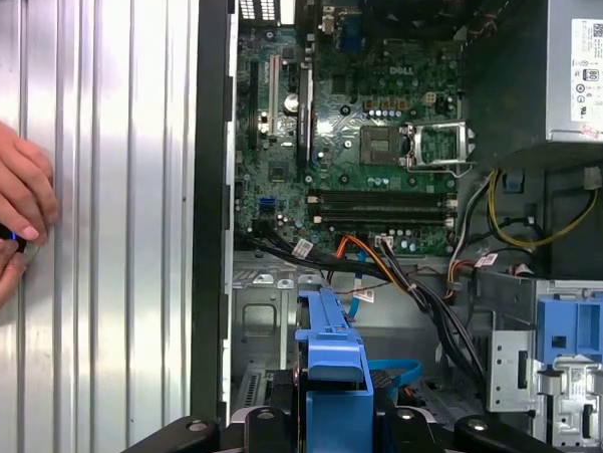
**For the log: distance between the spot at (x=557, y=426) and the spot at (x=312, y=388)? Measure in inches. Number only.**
10.6

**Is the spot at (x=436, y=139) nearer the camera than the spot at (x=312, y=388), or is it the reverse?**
spot at (x=312, y=388)

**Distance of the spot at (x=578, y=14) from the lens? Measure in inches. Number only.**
11.9

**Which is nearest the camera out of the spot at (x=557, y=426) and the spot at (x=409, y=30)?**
spot at (x=557, y=426)

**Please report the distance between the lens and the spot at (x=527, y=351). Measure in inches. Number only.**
11.4

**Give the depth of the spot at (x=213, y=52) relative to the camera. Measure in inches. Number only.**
10.8

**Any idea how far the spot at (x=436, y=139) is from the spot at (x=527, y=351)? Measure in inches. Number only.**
9.4

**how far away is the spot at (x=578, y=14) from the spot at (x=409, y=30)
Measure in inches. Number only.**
5.2

